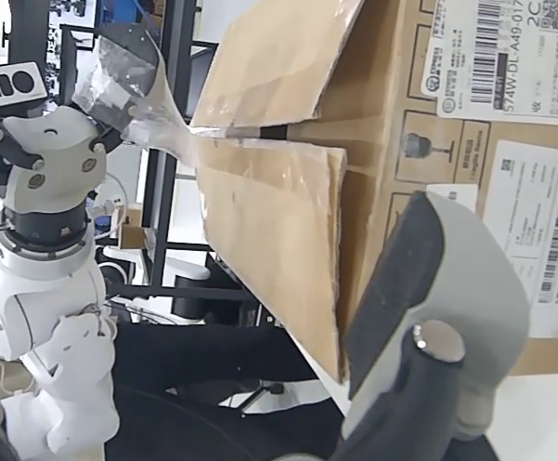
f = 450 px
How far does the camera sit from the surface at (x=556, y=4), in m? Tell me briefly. Depth: 0.234 meters.
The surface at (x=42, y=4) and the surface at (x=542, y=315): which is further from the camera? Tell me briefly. The more distant is the surface at (x=42, y=4).
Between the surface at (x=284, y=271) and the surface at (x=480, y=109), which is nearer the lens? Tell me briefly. The surface at (x=480, y=109) is in front.
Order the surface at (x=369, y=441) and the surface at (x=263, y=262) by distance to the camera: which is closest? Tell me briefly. the surface at (x=369, y=441)
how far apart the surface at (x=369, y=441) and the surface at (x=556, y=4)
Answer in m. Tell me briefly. Around 0.251 meters.
